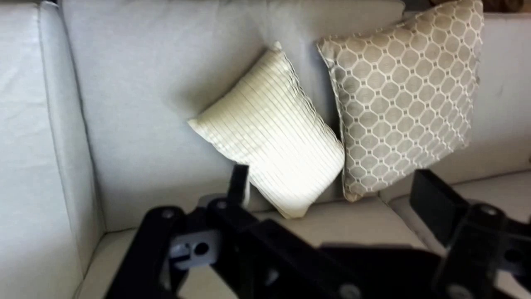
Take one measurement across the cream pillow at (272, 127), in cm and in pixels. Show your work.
Actual size ≈ 36.7 cm
Edges: (235, 85), (327, 188)
Size in pixels = √((327 - 235)² + (188 - 85)²) = 138 px
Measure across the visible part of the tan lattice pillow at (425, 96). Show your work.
Actual size ≈ 40.1 cm
Edges: (338, 112), (477, 87)
Size in pixels = √((477 - 338)² + (112 - 87)²) = 141 px
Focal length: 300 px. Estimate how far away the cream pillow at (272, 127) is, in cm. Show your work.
Depth = focal length · actual size / size in pixels = 300 · 36.7 / 138 = 79.8 cm
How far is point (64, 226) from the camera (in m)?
0.681
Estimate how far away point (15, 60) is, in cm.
59.6
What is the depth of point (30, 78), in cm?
61.0
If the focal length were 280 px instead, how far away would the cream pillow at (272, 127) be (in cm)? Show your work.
Depth = focal length · actual size / size in pixels = 280 · 36.7 / 138 = 74.5 cm
